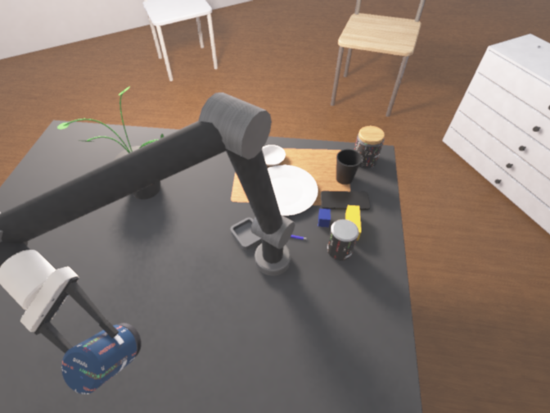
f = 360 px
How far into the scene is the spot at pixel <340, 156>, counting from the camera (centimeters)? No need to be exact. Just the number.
123
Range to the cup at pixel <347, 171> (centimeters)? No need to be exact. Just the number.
119
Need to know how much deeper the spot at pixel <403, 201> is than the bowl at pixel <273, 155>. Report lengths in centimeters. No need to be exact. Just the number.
70
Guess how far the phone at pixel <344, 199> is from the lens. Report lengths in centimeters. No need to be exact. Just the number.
120
